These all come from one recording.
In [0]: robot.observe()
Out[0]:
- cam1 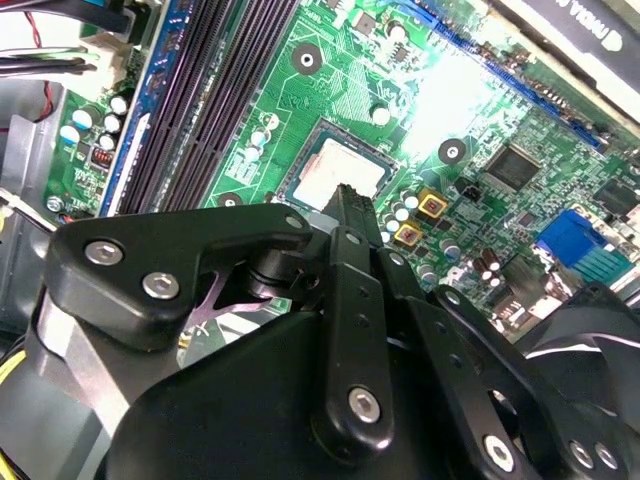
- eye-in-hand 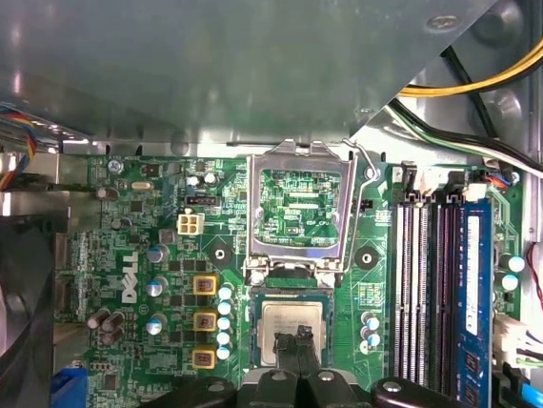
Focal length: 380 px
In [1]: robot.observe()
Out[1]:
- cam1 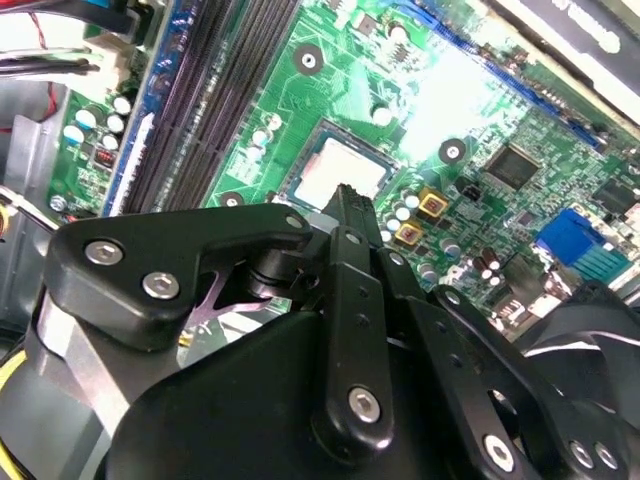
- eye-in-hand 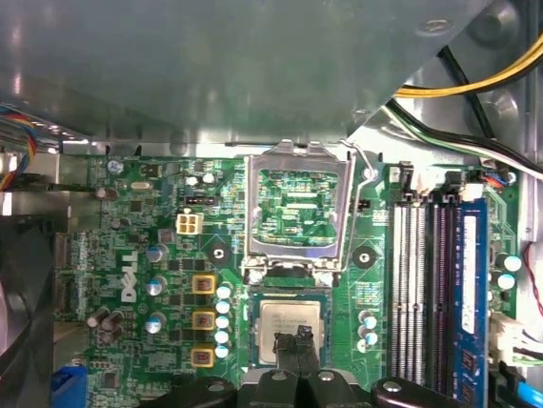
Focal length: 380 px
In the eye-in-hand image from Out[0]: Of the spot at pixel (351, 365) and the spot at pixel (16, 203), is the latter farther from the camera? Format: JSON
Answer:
{"value": false}
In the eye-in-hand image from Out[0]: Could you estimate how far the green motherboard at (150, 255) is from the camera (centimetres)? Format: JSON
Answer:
{"value_cm": 18.4}
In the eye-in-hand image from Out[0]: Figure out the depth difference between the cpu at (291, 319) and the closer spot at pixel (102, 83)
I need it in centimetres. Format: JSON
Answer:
{"value_cm": 8.2}
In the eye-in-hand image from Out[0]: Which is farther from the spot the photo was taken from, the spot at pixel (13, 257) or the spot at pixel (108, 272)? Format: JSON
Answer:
{"value": "spot at pixel (108, 272)"}
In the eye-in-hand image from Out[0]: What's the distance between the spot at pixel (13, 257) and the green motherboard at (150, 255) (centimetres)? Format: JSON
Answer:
{"value_cm": 6.3}
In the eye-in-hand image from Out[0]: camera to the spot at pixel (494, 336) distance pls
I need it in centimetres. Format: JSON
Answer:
{"value_cm": 17.9}
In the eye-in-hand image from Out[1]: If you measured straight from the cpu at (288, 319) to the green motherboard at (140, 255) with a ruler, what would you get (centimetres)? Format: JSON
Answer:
{"value_cm": 8.3}
